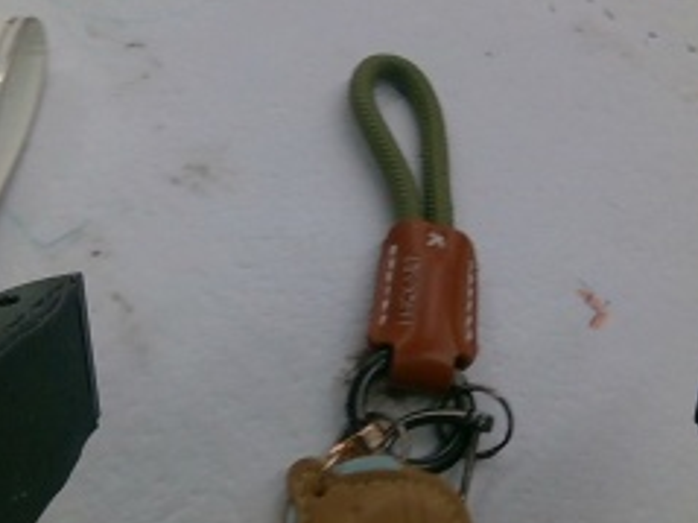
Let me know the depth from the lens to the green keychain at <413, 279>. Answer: 142 mm
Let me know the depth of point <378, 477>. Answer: 120 mm
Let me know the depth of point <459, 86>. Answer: 198 mm
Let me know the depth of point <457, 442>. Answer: 131 mm
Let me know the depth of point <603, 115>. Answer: 198 mm
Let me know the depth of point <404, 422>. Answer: 132 mm
